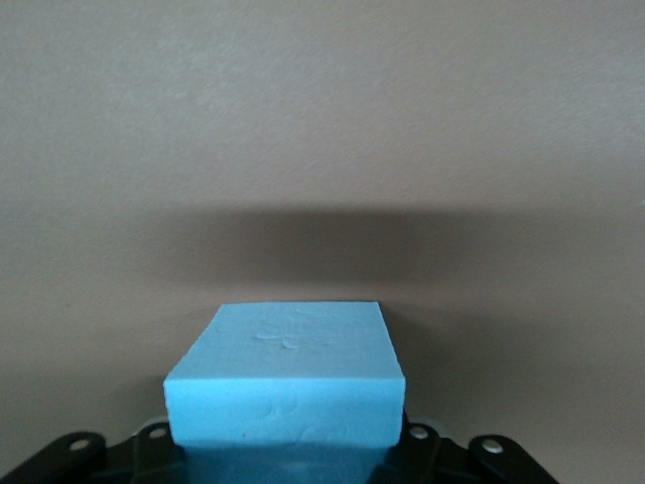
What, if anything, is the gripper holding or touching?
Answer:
It appears to be holding a light blue block between its black fingers.
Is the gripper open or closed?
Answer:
The gripper is partly open, with its fingers spread apart.
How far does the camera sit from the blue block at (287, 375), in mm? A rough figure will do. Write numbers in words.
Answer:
Ninety-nine millimetres
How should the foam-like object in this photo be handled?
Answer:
Grip gently to avoid denting it.
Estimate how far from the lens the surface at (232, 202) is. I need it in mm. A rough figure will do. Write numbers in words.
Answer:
One hundred forty-one millimetres
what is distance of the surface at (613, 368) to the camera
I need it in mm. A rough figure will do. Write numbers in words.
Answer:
One hundred sixty-nine millimetres
